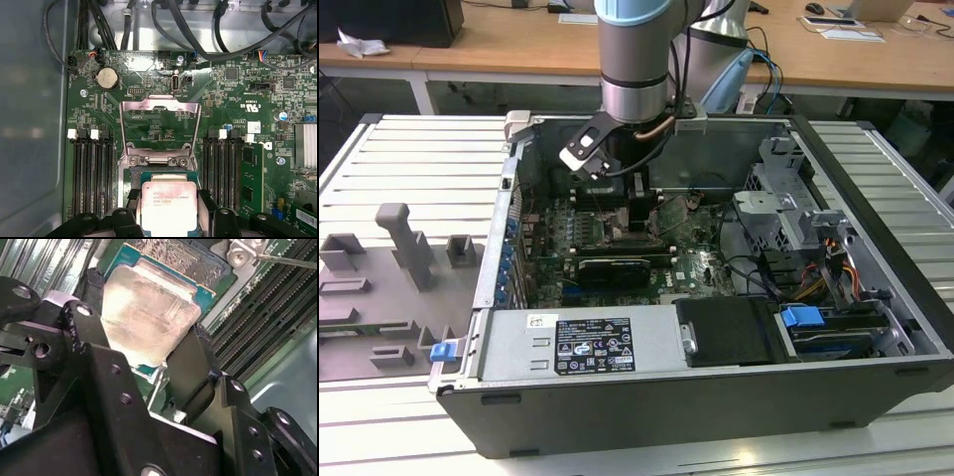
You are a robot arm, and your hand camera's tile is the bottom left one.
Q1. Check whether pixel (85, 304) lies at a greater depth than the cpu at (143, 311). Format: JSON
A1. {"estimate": false}

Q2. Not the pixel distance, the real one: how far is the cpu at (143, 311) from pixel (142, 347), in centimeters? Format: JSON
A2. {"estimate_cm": 1.9}

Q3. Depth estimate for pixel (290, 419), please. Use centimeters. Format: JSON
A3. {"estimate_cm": 12.1}

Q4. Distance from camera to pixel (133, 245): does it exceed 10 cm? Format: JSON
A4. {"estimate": true}

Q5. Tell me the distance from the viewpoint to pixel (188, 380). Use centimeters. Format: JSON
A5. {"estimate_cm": 14.0}

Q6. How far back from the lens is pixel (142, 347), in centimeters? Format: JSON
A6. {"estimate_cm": 15.5}

